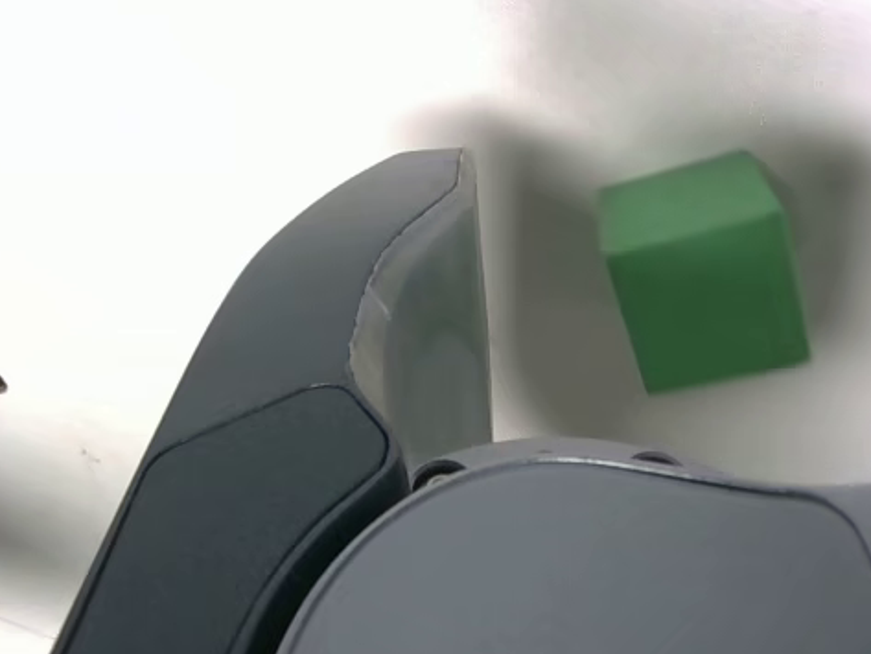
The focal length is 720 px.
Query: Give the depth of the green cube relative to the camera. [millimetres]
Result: 159 millimeters
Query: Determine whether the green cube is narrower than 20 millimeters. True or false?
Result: False
